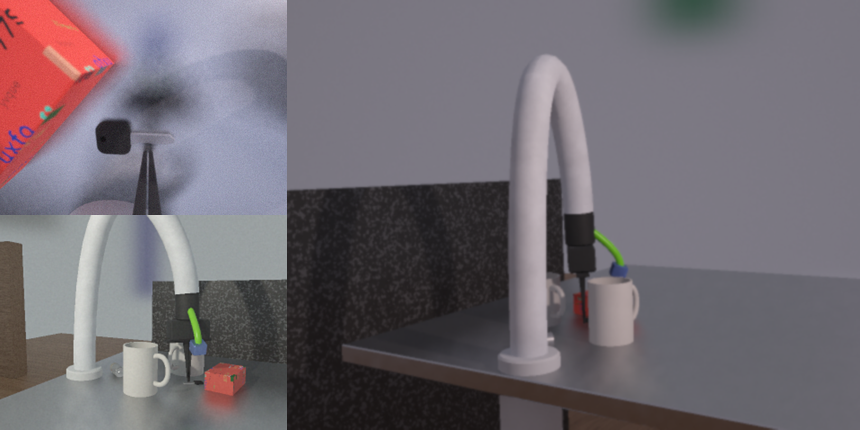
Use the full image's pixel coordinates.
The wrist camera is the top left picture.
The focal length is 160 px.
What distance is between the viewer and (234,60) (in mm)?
77

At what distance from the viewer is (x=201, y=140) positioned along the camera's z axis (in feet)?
0.306

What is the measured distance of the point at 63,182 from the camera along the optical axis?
0.368ft

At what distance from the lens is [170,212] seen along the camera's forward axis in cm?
11.5

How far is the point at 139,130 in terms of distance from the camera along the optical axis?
9.4 cm

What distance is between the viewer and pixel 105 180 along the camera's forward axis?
109 mm

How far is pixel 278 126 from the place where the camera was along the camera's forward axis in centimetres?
8.7

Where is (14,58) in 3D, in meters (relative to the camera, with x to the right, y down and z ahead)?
(-0.036, -0.013, 0.044)

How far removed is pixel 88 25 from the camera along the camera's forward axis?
0.076 metres
